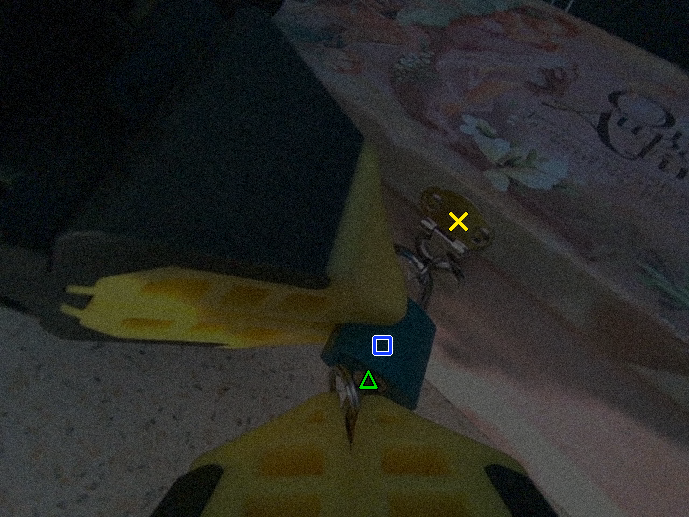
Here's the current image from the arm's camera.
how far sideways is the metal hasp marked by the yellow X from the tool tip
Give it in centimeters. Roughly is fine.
3 centimetres right

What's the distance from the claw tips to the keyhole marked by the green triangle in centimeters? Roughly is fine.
1 centimetre

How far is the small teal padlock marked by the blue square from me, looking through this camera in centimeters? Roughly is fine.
9 centimetres

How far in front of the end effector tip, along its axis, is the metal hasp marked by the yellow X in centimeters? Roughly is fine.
4 centimetres

